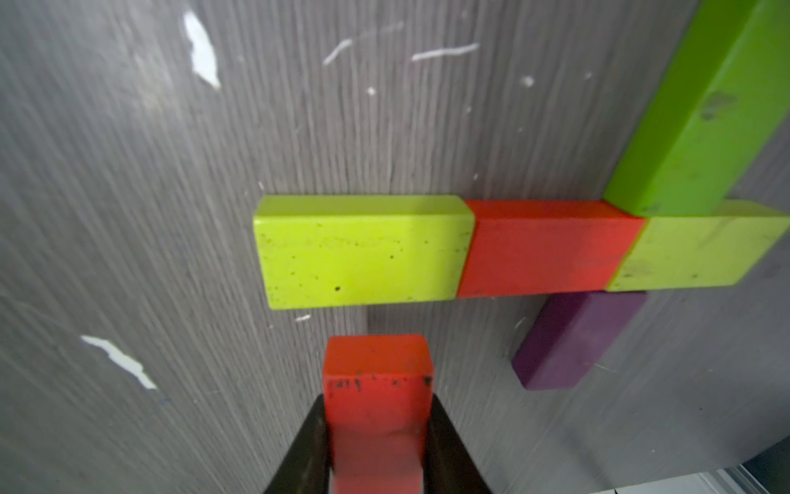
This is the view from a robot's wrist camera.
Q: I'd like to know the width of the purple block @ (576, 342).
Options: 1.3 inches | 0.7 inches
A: 1.3 inches
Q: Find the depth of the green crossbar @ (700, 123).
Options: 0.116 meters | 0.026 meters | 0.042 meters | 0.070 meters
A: 0.070 meters
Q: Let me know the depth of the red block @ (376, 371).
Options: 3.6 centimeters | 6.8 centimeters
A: 6.8 centimeters
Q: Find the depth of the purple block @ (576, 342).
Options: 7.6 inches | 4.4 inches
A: 4.4 inches
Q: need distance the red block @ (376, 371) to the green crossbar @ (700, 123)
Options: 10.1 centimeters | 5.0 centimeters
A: 10.1 centimeters
